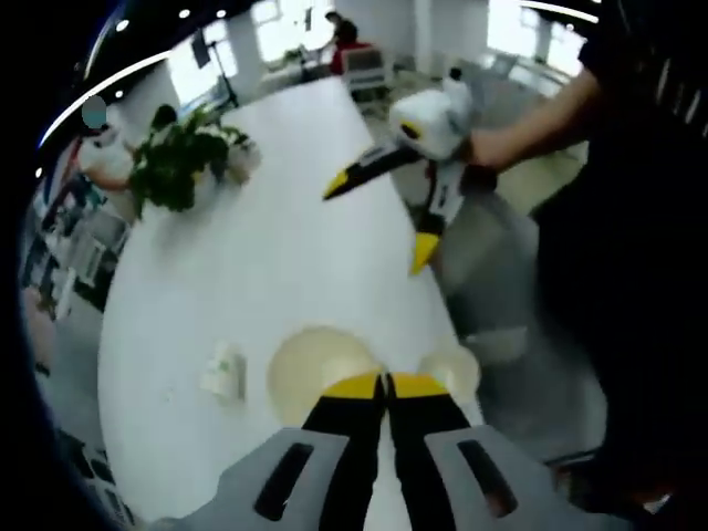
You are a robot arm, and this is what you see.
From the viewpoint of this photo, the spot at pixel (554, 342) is 22.3 cm away.
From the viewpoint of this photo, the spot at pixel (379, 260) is 42.8 cm away.
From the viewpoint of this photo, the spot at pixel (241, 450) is 26.2 cm away.
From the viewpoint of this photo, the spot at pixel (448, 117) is 17.0 cm away.
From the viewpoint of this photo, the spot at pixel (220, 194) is 61.1 cm away.
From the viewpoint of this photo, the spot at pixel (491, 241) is 31.5 cm away.
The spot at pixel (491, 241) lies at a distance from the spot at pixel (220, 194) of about 76.9 cm.
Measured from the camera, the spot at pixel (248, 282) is 42.9 cm away.
